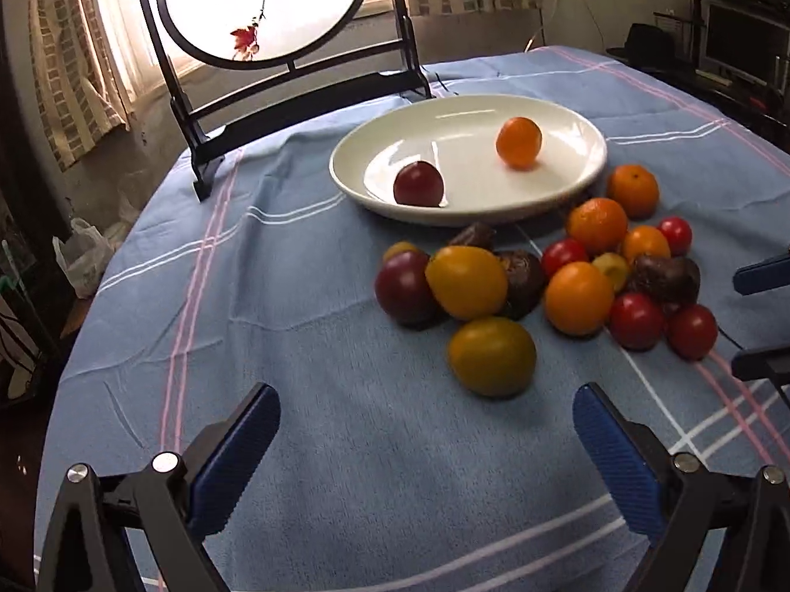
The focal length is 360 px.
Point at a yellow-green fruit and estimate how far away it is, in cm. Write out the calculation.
Location: (490, 355)
Edges: (448, 357), (536, 357)
Apparent span = 536 - 448 = 88 px
True span ≈ 4.1 cm
Distance from the camera = focal length * true span / apparent span = 360 * 4.1 / 88 = 16.8 cm
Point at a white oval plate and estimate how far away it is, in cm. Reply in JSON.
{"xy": [448, 132], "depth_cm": 38.1}
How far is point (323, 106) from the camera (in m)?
0.461
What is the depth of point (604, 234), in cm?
20.3
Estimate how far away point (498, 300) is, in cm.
17.3
